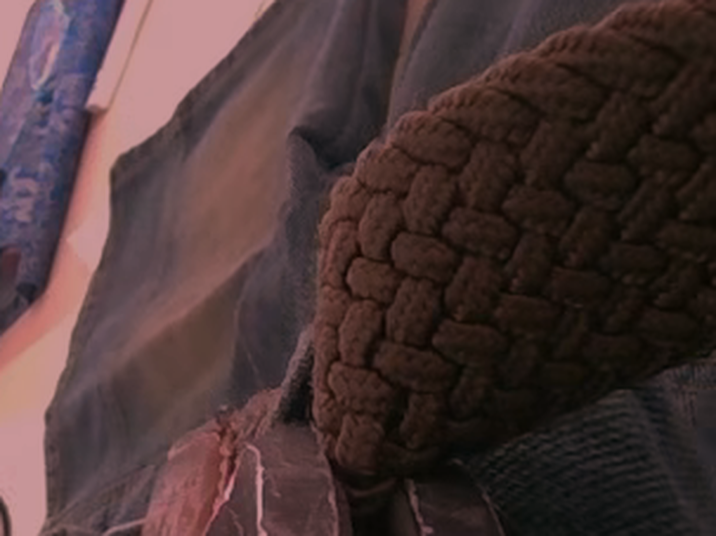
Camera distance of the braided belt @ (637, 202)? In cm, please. 7.5 centimetres.
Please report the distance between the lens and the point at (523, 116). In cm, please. 7.7 centimetres.
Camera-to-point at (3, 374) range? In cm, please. 64.6 centimetres.
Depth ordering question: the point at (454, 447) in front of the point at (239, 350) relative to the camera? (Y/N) Y.
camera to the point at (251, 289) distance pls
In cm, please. 32.8 centimetres.
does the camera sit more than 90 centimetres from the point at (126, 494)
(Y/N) N.
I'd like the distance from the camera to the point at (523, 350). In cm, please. 7.8 centimetres.
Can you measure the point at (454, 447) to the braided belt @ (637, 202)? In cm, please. 2.5 centimetres.
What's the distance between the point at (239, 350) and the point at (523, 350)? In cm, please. 26.5 centimetres.
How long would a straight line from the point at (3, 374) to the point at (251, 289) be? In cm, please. 39.1 centimetres.
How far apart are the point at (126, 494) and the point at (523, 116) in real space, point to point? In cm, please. 33.8 centimetres.
